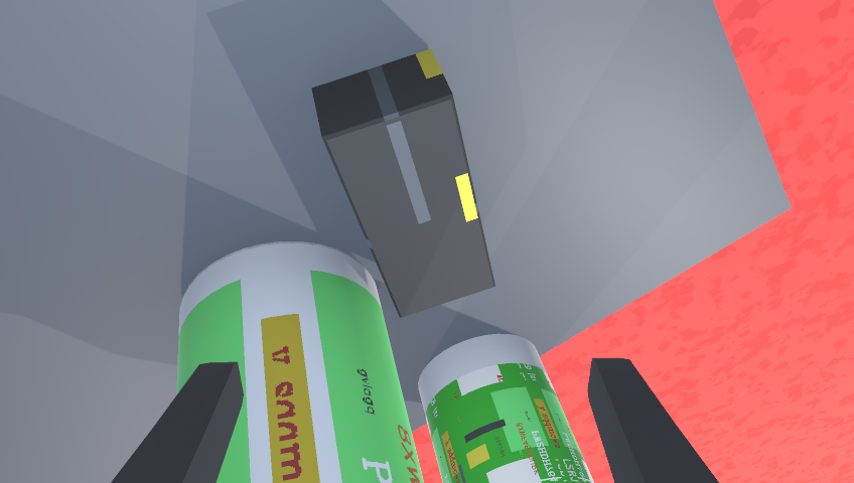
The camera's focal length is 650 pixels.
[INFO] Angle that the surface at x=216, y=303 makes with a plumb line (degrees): 0
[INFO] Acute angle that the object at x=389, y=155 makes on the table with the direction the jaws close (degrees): 78
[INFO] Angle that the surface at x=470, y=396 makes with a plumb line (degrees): 0
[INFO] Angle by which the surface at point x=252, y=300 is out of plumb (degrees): 0
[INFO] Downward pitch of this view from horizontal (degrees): 43
